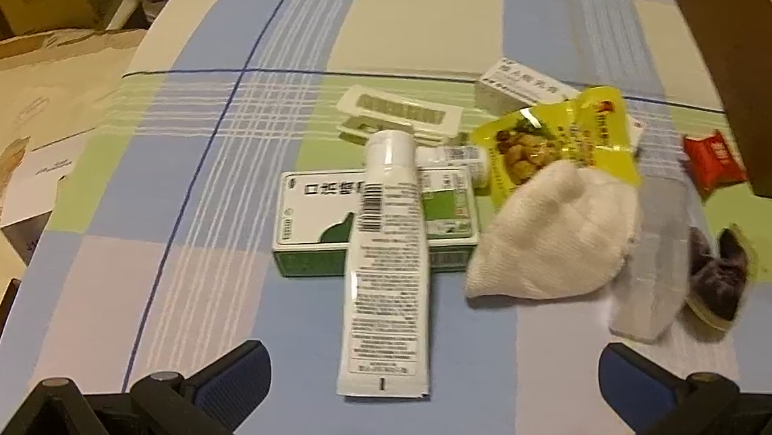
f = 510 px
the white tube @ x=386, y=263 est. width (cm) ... 4.3
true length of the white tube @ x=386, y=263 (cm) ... 14.1
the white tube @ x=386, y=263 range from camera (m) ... 0.260
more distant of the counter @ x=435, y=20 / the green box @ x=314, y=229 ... counter
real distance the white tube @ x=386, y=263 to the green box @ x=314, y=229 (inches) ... 1.8
